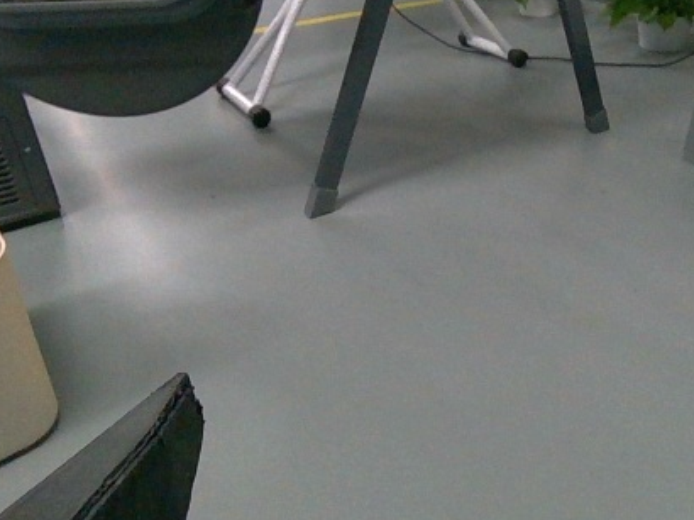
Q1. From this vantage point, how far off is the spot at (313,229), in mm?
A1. Approximately 1140 mm.

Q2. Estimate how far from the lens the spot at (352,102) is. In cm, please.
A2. Around 109.3 cm.

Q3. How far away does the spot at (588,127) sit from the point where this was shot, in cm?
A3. The camera is 141.3 cm from the spot at (588,127).

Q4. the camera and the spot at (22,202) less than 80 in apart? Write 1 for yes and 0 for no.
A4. 1

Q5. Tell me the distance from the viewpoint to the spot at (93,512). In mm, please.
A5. It's roughly 76 mm from the lens.

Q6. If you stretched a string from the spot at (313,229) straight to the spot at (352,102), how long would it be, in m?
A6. About 0.220 m.

